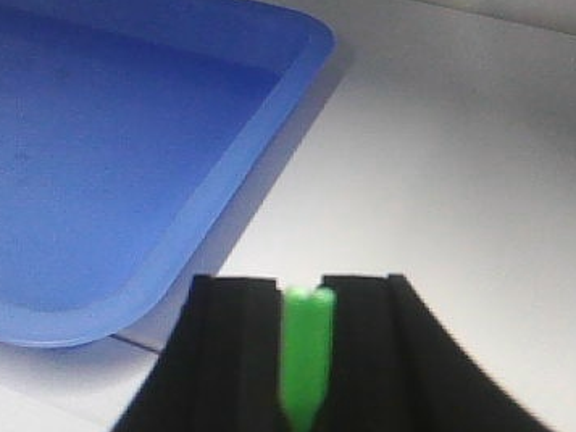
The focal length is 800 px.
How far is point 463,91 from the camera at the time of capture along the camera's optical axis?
0.447m

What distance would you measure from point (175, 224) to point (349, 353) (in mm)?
198

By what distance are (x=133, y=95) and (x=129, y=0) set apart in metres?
0.079

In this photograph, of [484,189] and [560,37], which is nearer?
[484,189]

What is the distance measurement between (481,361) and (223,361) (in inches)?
8.44

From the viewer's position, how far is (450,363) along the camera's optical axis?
0.090 m

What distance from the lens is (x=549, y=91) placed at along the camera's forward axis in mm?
455

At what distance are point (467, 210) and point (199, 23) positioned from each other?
0.615ft

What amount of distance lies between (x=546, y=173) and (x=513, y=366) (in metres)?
0.130

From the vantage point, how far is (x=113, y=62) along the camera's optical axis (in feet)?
1.408

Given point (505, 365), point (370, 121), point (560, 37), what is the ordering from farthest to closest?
point (560, 37) > point (370, 121) > point (505, 365)

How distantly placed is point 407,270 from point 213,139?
0.379 ft

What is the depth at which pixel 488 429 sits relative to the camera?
0.079 meters

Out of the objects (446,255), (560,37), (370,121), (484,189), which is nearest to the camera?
(446,255)

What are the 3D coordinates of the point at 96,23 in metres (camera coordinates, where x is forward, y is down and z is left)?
(0.458, -0.113, 0.113)

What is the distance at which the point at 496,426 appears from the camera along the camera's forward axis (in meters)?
0.080

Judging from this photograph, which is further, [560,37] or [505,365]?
[560,37]

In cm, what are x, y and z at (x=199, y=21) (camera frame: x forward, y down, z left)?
(44.1, -11.0, 5.0)

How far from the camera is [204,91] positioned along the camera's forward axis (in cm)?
41.3

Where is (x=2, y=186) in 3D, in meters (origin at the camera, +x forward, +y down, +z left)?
(0.338, -0.013, 0.120)

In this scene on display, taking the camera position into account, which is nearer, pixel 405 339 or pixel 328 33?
pixel 405 339

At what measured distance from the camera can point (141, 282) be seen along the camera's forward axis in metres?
0.263

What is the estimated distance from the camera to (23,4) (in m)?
0.469
